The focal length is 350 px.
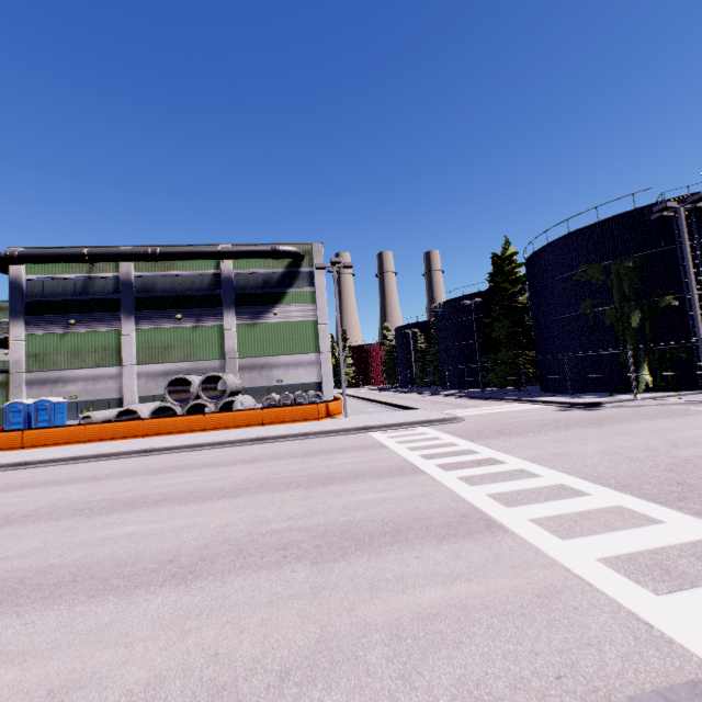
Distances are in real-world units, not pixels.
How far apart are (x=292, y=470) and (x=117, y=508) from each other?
4.52m

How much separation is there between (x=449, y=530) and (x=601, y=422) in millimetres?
12482

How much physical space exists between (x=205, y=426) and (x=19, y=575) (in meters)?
15.3

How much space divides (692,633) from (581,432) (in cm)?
1105

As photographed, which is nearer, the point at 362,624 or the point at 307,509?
the point at 362,624

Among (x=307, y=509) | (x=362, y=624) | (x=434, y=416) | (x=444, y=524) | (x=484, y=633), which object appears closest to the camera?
(x=484, y=633)

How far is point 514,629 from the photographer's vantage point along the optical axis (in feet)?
11.7

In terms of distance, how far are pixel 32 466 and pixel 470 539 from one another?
59.1 ft

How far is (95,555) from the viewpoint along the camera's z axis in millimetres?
6031

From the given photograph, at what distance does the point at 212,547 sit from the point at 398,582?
332 cm

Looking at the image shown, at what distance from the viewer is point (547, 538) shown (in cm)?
538

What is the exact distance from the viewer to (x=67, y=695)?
3.20 m

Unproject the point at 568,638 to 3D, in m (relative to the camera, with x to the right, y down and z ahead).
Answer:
(2.10, 2.78, 3.39)

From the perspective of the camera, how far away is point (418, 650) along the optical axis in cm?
339

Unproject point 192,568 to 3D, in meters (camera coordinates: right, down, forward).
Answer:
(-2.40, 3.30, 5.32)

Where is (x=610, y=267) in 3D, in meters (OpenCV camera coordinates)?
(17.92, -5.80, 24.25)

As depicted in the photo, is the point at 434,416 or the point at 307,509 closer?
the point at 307,509

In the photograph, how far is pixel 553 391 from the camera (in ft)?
96.3

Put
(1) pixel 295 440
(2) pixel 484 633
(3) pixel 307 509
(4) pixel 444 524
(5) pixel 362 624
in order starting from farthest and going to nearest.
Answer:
1. (1) pixel 295 440
2. (3) pixel 307 509
3. (4) pixel 444 524
4. (5) pixel 362 624
5. (2) pixel 484 633

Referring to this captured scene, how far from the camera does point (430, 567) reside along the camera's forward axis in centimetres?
482

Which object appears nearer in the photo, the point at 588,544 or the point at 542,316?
the point at 588,544

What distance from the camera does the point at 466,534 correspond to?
5.70m

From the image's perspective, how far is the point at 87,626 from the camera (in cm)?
415
